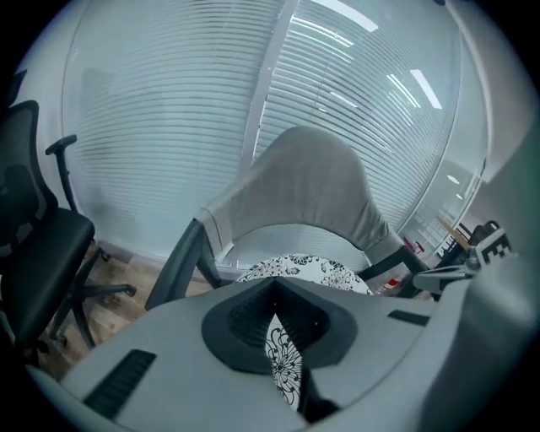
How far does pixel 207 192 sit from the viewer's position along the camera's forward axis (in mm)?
447

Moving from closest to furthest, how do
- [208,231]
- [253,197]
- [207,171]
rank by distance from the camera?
[208,231] → [253,197] → [207,171]

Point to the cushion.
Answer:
(285, 364)

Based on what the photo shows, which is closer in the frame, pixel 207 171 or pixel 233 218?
pixel 233 218

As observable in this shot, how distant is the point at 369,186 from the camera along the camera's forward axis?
1.042ft

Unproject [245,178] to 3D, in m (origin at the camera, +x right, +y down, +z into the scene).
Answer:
(-0.046, -0.068, 0.227)

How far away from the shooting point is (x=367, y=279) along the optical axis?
1.100 ft

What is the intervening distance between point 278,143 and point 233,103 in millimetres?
230

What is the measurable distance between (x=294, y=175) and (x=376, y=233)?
293 mm

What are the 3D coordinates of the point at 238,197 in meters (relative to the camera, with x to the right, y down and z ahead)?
(-0.057, -0.032, 0.217)

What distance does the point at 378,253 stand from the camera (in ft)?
0.996

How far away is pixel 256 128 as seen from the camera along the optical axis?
35.1 centimetres

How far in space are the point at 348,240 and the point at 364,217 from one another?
0.292 feet

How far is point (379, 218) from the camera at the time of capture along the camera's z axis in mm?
304

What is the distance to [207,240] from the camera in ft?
0.570

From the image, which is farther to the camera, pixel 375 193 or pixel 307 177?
pixel 375 193

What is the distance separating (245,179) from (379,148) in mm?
565

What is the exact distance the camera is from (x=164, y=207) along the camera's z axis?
0.457m
